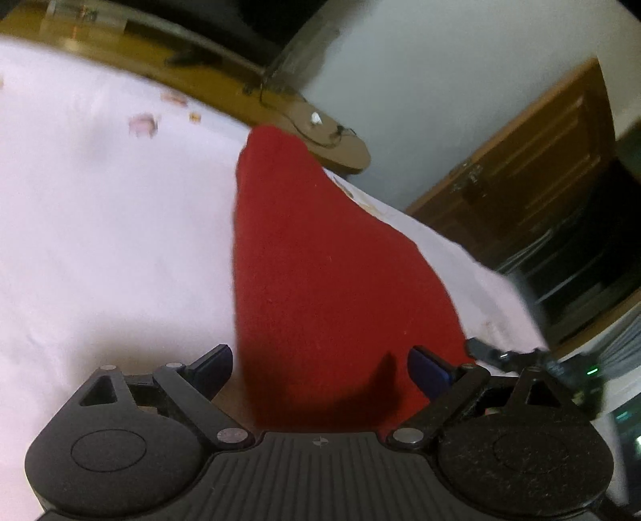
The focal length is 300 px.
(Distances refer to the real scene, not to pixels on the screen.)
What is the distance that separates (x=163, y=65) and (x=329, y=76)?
60.7cm

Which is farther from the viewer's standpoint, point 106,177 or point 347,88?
point 347,88

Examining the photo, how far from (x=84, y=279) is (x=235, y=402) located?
0.315 feet

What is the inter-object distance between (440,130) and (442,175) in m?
0.264

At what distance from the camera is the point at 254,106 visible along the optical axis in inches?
23.75

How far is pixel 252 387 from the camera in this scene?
136 mm

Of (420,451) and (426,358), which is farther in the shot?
(426,358)

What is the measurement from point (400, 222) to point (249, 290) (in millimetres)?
358

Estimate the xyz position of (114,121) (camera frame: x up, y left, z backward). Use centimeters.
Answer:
(12.3, 16.6, -17.3)

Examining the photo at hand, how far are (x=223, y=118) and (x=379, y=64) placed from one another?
854 millimetres

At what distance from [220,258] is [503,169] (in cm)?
142.0

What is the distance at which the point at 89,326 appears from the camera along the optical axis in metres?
0.103

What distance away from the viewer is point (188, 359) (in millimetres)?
133

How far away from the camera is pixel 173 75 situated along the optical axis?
1.489ft

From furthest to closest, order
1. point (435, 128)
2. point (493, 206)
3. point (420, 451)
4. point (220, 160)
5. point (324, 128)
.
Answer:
point (493, 206)
point (435, 128)
point (324, 128)
point (220, 160)
point (420, 451)

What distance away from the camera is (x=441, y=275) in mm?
472

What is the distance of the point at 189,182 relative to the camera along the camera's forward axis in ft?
0.664

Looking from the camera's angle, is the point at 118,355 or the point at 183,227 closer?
the point at 118,355

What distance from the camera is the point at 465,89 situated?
3.097 feet

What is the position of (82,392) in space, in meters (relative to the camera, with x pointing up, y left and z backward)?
(-0.037, 0.076, -0.067)

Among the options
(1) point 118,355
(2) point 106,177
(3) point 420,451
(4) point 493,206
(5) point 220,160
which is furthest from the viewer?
(4) point 493,206

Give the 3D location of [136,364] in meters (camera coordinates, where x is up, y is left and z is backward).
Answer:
(-0.040, 0.084, -0.112)

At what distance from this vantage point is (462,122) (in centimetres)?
107.7
